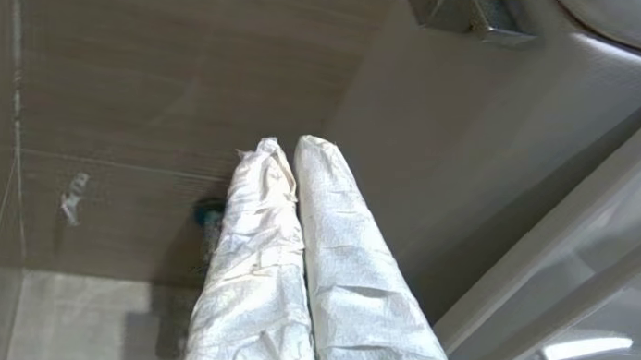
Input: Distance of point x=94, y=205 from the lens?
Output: 716 millimeters.
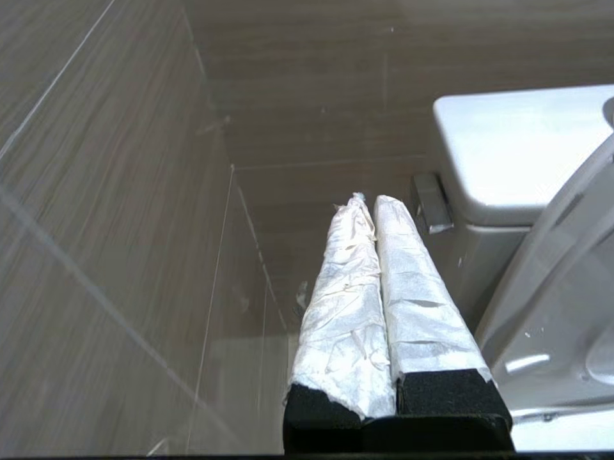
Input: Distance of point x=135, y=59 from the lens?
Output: 341 millimeters.
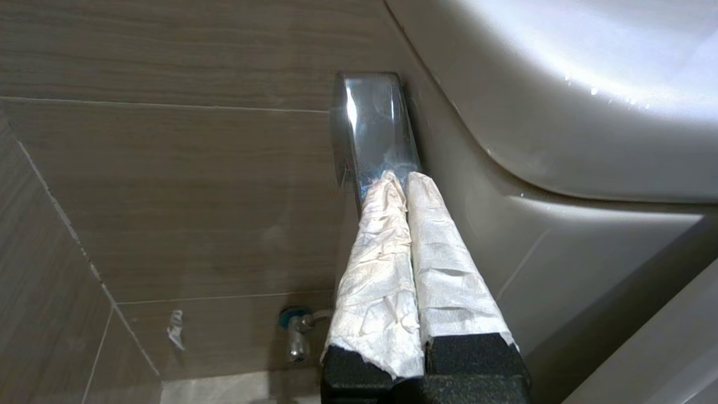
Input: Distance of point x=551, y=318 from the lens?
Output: 125 millimeters.
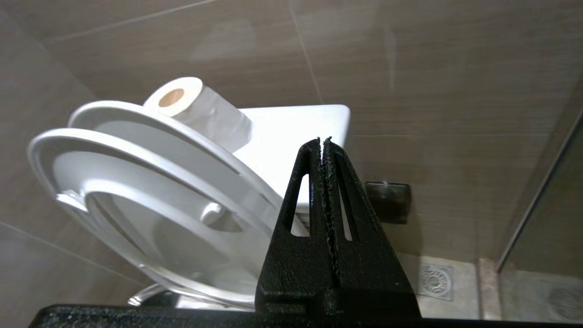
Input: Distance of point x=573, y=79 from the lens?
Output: 358 millimeters.
